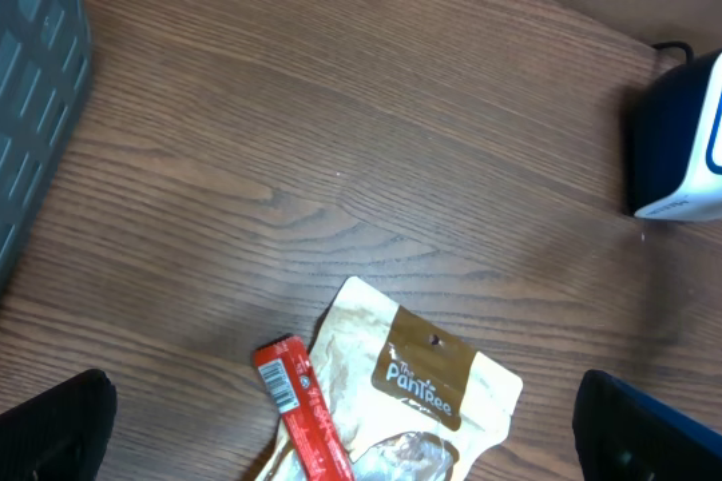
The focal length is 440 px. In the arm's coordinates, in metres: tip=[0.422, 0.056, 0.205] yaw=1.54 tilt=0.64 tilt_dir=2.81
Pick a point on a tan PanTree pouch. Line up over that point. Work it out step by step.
Tan PanTree pouch: at (420, 394)
Going straight down, the gripper lands at: (269, 336)
Gap right in the image ≈ 0.099 m
Gap up in the image ≈ -0.038 m
Image right, in the arm's axes = (cos(yaw), sin(yaw)) = (cos(1.54), sin(1.54)) = (0.031, 1.000)
Image up, in the arm's axes = (-sin(yaw), cos(yaw)) = (-1.000, 0.031)
Move = gap right × image right + gap up × image up = 0.099 × (0.031, 1.000) + (-0.038) × (-1.000, 0.031) = (0.041, 0.098) m
Target = tip + move = (0.422, 0.056) + (0.041, 0.098) = (0.463, 0.154) m
Length of the move = √(0.041² + 0.098²) = 0.106 m
Already lined up (within 0.02 m)? 0.106 ≥ 0.02, so no
